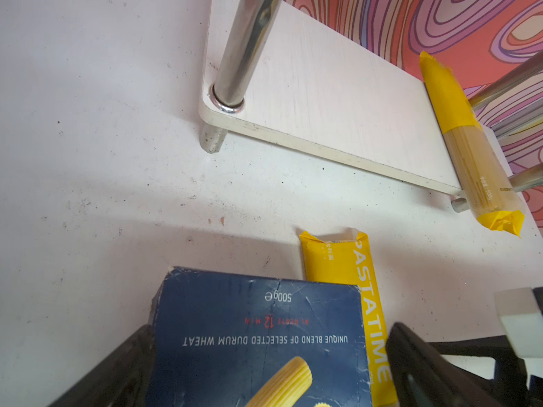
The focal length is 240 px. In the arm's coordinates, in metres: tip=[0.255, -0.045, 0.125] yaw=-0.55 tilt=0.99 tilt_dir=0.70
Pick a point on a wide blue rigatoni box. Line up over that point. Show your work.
Wide blue rigatoni box: at (261, 343)
Going straight down, the gripper lands at: (231, 338)
Gap right in the picture ≈ 0.019 m
Gap up in the picture ≈ -0.002 m
Picture right, in the arm's axes = (cos(yaw), sin(yaw)) = (cos(-0.55), sin(-0.55)) = (0.853, -0.523)
Picture up, in the arm's axes = (-sin(yaw), cos(yaw)) = (0.523, 0.853)
Move = gap right × picture right + gap up × picture up = 0.019 × (0.853, -0.523) + (-0.002) × (0.523, 0.853) = (0.015, -0.012) m
Goal = tip + move = (0.255, -0.045) + (0.015, -0.012) = (0.270, -0.057) m
Distance to move = √(0.015² + (-0.012)²) = 0.019 m
Lined up to begin with (within 0.02 m)? 0.019 < 0.02, so yes
